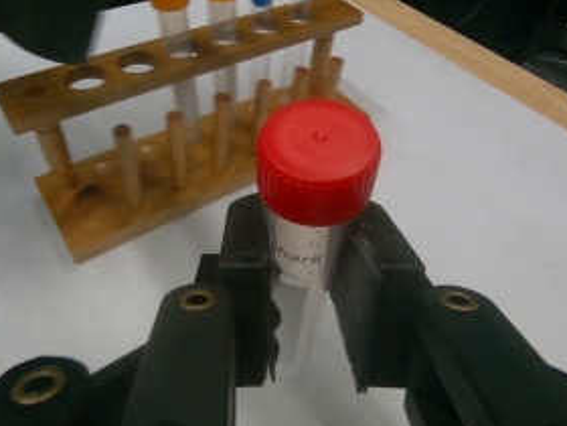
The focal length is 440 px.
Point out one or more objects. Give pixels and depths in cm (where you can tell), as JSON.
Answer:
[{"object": "red-capped clear plastic tube", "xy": [314, 218]}, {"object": "brown wooden tube rack", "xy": [175, 118], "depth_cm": 23.3}]

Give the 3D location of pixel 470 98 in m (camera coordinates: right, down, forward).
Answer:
(0.170, -0.105, 0.409)

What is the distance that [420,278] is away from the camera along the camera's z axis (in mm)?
75

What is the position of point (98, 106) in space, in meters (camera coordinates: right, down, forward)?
(-0.097, -0.056, 0.224)

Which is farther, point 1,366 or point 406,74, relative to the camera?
point 406,74

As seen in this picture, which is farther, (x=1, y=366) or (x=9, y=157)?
(x=9, y=157)

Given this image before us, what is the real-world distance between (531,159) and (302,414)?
0.277 meters

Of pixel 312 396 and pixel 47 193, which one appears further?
pixel 47 193

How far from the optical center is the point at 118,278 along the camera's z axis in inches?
9.79

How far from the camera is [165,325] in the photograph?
63 millimetres

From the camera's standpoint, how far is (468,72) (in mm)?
440

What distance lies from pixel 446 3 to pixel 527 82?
1.142 metres

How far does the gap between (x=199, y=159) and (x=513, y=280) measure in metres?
0.215

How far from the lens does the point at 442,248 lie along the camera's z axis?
29.0 cm

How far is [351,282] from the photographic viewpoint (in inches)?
3.29

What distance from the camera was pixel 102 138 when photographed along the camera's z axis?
322mm

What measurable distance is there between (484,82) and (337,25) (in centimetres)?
20.1

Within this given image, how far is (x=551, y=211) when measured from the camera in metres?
0.324
